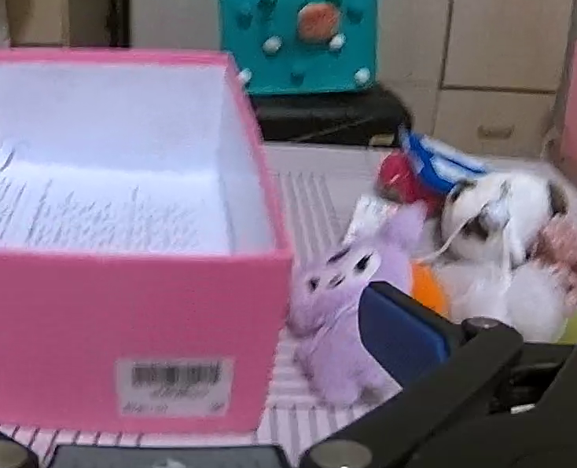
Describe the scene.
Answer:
An open pink box with a white interior sits on a striped surface, with a barcode label on its front. To its right are a purple plush toy, a white plush with dark patches and other soft items. A teal object with round decorations and pale cabinets are in the background, and dark gripper parts show at the bottom.
is the open pink box located at <81, 333> behind the white plush dog located at <505, 215> depth-wise
Yes or no?
Answer:
No.
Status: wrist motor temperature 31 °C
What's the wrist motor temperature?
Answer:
The wrist motor temperature is 31 °C.
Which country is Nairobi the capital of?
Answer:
Nairobi is the capital of Kenya.
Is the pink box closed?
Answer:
No, it's open.
From this vantage point, how far off is the purple plush located at <340, 301>? Roughly is fine.
Answer:
About 12 inches.
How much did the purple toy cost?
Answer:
I can't tell its price from the photo.
What depth would a depth sensor at the camera report for the surface at <450, 268>? Roughly is fine.
Answer:
About 16 inches.
